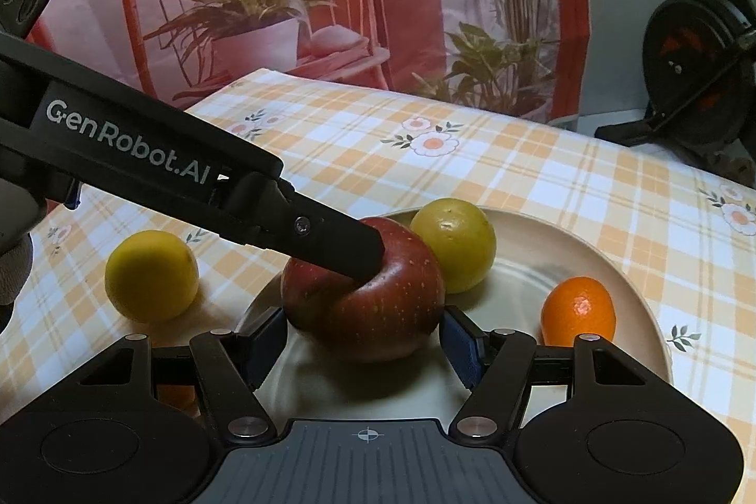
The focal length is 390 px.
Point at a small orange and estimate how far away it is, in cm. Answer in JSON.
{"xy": [579, 305], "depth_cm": 14.3}
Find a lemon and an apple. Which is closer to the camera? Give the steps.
Lemon: at (454, 227), depth ≈ 17.6 cm
Apple: at (382, 319), depth ≈ 12.2 cm
Depths: 12.2 < 17.6
Closer to the camera: apple
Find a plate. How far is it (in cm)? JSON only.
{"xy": [313, 385], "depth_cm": 16.9}
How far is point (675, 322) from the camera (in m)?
0.15
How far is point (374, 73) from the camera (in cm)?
66.0
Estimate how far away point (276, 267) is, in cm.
23.9
